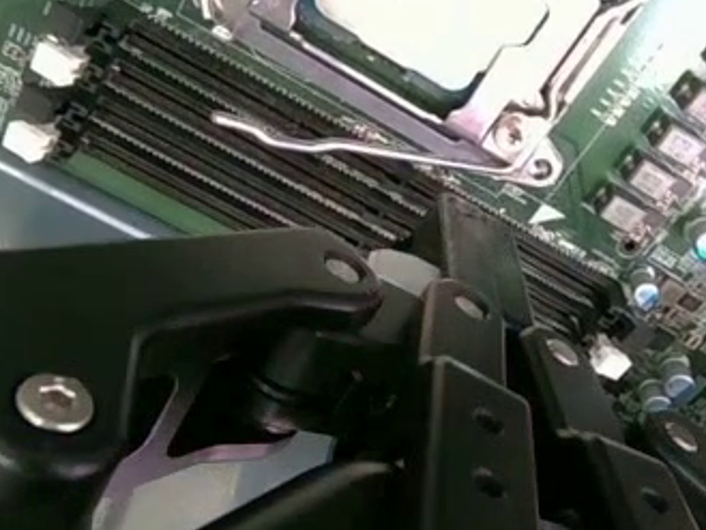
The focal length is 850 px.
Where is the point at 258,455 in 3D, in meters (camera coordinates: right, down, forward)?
(-0.013, 0.026, 0.115)

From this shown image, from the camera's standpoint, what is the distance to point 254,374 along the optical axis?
109mm

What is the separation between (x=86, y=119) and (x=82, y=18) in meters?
0.028

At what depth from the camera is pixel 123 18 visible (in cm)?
18.9

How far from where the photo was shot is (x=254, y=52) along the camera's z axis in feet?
0.645

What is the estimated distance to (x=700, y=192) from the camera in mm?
206

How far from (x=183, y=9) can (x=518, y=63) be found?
0.248 ft

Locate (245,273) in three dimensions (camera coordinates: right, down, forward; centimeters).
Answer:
(-1.3, 0.1, 10.5)

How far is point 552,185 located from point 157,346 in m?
0.140

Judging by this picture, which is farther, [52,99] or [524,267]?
[524,267]

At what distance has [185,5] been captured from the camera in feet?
0.636

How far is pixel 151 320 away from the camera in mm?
90

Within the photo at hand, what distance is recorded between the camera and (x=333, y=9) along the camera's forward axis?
0.602 feet

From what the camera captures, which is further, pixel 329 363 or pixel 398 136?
pixel 398 136

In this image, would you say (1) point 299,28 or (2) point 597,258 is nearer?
(1) point 299,28

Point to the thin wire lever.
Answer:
(350, 146)

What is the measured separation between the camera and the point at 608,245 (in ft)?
0.710

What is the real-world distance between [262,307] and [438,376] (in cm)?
2.2
